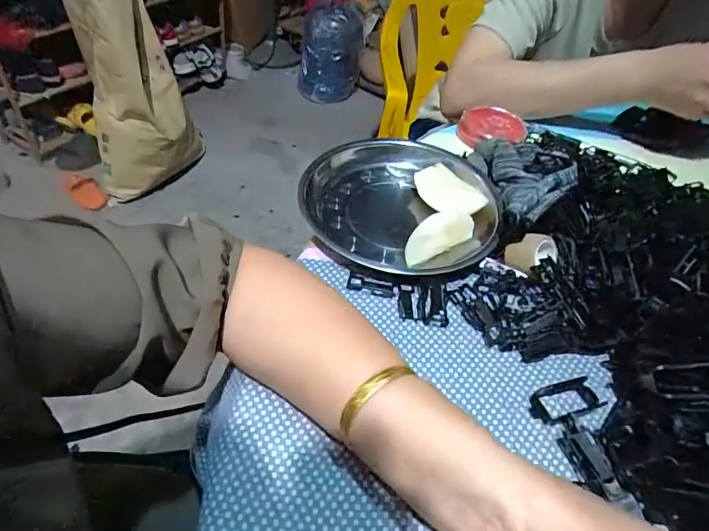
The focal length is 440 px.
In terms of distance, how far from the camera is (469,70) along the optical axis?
621 mm

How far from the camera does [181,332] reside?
25.2 centimetres

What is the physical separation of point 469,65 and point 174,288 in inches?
21.73

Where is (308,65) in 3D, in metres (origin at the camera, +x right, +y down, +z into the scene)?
(-0.260, -1.129, 2.373)

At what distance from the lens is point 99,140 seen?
145.3 centimetres

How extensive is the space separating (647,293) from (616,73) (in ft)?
1.182

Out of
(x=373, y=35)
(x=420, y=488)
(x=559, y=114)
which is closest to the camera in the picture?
(x=420, y=488)

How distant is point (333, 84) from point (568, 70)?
6.565 feet

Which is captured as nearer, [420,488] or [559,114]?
[420,488]

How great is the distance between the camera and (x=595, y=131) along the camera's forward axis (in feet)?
1.937

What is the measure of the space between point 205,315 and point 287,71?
2767 mm

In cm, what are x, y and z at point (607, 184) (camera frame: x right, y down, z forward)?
(22.4, -7.4, 40.2)

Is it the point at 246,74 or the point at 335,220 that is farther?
the point at 246,74

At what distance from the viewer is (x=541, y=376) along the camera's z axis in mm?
332

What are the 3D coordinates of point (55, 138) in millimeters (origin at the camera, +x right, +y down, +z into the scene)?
(-1230, -524, 1677)

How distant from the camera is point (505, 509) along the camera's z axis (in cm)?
19.1

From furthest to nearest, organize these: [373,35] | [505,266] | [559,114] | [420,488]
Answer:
[373,35]
[559,114]
[505,266]
[420,488]

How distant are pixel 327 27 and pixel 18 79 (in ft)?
4.476

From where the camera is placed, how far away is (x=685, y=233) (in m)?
0.364

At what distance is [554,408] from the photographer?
1.060 ft

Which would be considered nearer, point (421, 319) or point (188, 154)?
point (421, 319)

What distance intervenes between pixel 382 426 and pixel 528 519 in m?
0.069

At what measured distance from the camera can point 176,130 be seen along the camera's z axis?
1436 millimetres
